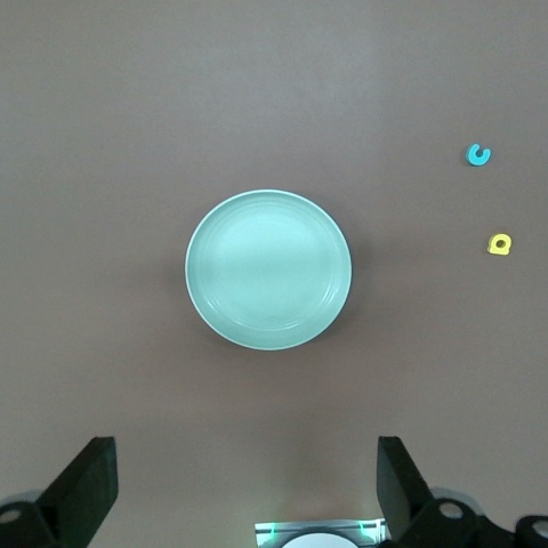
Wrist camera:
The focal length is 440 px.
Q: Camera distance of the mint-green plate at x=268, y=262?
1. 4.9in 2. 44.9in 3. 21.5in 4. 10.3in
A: 3.
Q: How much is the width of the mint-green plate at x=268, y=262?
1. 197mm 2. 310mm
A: 1.
